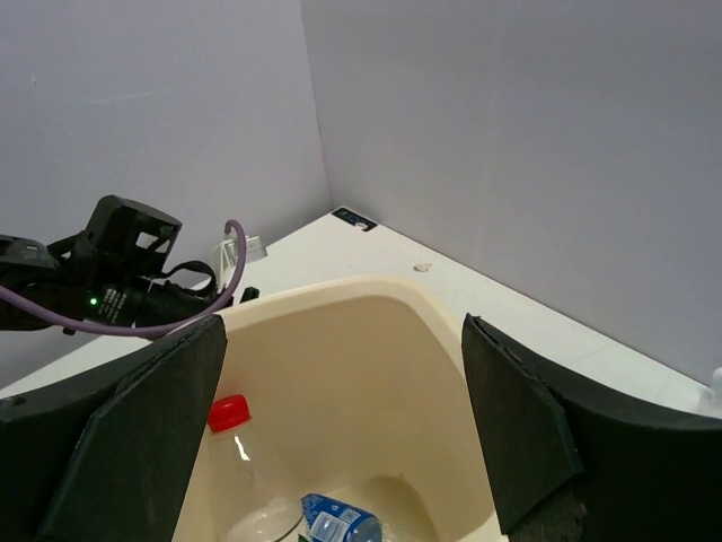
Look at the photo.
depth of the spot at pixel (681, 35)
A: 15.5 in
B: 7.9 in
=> A
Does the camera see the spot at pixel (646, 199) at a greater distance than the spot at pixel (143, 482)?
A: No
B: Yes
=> B
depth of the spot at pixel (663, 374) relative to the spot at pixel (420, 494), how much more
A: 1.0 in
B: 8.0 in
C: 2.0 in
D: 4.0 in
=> D
